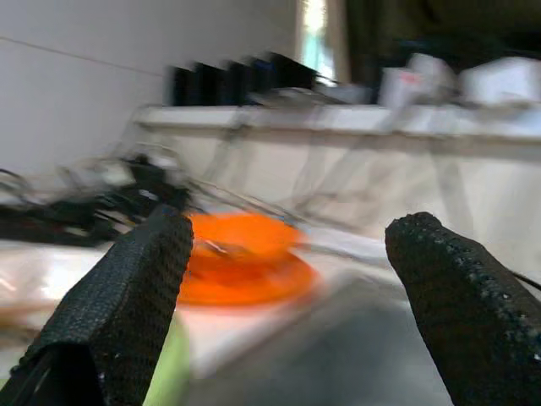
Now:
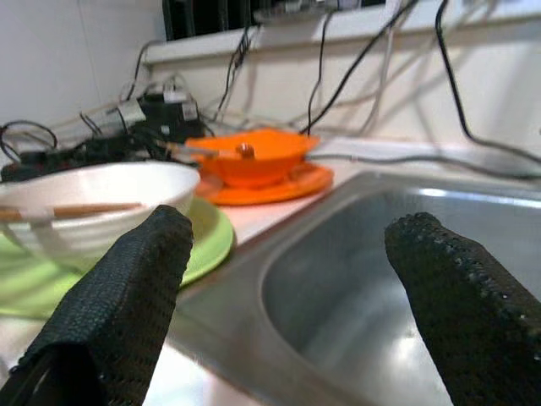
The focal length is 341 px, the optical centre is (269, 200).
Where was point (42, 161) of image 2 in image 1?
[4, 215]
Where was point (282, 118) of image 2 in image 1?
[270, 199]
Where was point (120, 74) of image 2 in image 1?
[112, 133]
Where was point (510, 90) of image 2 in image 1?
[506, 206]
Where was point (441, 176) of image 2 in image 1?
hidden
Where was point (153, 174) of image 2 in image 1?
hidden
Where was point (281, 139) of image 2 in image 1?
[264, 225]
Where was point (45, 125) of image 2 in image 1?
[22, 176]
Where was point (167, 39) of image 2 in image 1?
[167, 104]
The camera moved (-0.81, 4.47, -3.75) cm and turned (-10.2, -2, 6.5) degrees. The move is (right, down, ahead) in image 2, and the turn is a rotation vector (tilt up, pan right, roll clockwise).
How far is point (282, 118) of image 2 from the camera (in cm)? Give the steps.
Same point in image 1: (270, 199)
Lens distortion: small
With the camera's turn undone = (270, 199) rotated by (10.2, 2, -6.5) degrees = (278, 137)
Parallax in y = 137 - 118 = 19 px
Pixels from centre = 137 - 200 = -63 px
Depth = (focal length · move down - pixels from centre · move ahead) / parallax = (341 · 4.47 - (-63) · (-3.75)) / 19 = (1524.27 - 236.25) / 19 = 1288.02 / 19 = 67.8 cm
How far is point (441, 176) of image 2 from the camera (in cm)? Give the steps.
Same point in image 1: hidden, so can't triangulate
Estimated depth ≈ 48.5 cm
